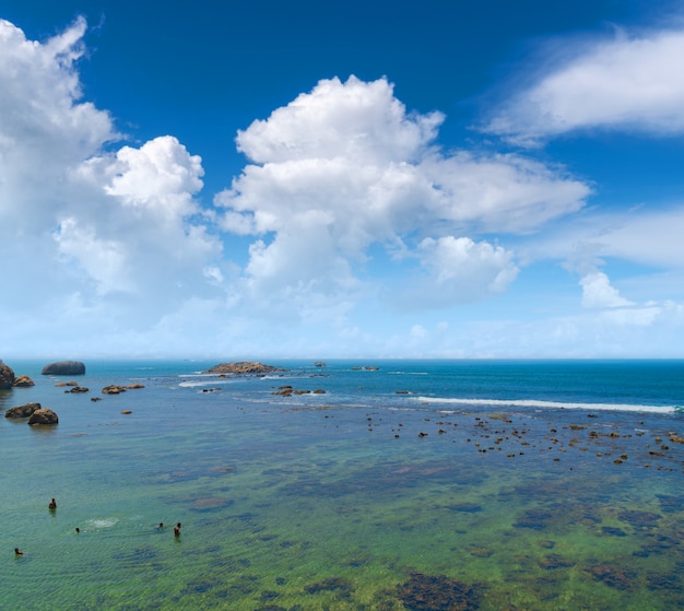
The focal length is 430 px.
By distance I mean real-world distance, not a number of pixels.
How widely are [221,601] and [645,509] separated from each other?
27667mm

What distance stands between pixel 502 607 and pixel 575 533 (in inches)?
392

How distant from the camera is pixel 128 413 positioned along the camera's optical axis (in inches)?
2867

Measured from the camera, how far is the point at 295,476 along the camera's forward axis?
36531 millimetres

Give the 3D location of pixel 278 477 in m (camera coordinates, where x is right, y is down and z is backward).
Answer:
(-5.31, 14.25, -36.03)

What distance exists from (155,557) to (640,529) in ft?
89.4

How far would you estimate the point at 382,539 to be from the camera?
946 inches

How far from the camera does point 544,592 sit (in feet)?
61.8

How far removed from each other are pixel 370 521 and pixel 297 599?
898cm

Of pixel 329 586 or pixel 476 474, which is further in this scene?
pixel 476 474

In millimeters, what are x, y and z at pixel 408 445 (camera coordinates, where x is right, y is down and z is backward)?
(7556, 15987, -49594)

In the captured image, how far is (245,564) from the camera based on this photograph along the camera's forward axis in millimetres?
21047

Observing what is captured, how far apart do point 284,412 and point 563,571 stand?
5971 centimetres

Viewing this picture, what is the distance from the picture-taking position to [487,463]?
41.4m

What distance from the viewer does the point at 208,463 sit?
40031 mm

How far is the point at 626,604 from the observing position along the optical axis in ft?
59.2

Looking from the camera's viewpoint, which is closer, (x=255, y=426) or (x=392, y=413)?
(x=255, y=426)

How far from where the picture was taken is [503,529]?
25625mm

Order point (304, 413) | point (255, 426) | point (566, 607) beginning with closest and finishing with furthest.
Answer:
point (566, 607) → point (255, 426) → point (304, 413)

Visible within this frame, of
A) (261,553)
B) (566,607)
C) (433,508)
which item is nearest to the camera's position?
(566,607)

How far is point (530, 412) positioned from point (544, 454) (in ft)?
119

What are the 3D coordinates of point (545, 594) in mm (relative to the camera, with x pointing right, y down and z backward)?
(8807, 12466, -18750)

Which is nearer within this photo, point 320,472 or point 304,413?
point 320,472
